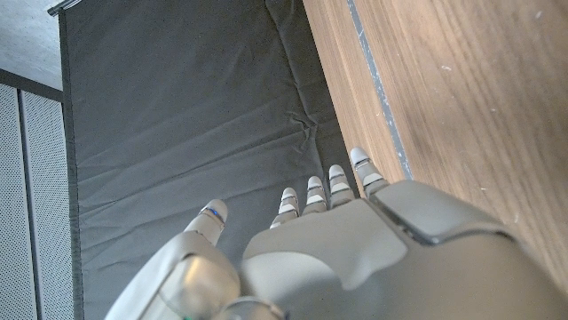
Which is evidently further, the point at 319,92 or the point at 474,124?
the point at 319,92

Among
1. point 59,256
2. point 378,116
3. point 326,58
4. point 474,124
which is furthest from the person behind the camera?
point 59,256

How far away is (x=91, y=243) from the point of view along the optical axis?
596 mm

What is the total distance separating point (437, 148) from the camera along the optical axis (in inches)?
6.94

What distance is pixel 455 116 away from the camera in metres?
0.146

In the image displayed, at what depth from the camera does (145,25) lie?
68.1cm

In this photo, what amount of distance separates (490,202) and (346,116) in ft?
1.040

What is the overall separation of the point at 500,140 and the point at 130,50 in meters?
0.919

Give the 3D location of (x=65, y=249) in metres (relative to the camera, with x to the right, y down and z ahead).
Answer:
(-1.192, 0.429, 1.098)

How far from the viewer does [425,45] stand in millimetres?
157

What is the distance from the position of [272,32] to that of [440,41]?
1.785 ft

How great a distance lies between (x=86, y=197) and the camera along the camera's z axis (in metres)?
0.622

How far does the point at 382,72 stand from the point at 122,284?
0.774m

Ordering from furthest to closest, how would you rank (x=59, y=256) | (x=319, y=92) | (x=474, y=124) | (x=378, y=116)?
(x=59, y=256) → (x=319, y=92) → (x=378, y=116) → (x=474, y=124)

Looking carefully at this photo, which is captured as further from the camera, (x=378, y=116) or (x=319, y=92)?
(x=319, y=92)

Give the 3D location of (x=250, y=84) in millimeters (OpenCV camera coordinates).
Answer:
(-85, -218, 577)

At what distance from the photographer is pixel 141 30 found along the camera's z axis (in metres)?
0.680

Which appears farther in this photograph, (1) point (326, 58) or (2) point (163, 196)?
(2) point (163, 196)

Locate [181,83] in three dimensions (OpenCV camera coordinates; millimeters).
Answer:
(-309, -236, 620)

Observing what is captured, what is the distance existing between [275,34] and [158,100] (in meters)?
0.410

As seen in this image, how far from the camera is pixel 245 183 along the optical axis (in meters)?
0.541

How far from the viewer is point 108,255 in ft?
1.909

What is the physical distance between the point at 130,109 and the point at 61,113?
1.122 meters
